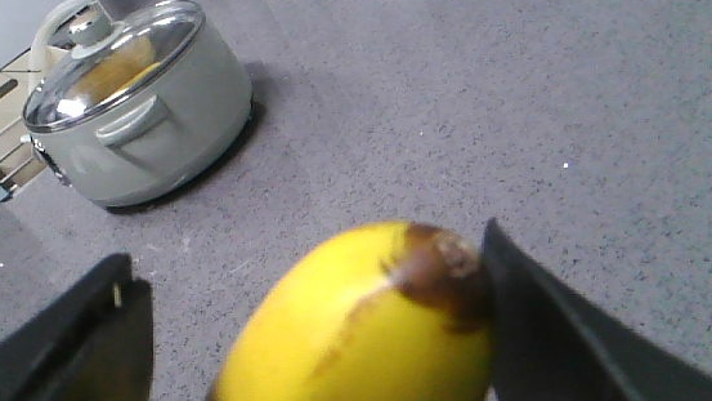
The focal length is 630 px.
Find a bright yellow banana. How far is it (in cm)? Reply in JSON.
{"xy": [365, 348], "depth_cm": 8.6}
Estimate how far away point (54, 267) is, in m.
0.71
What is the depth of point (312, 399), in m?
0.09
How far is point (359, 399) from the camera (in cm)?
8.6
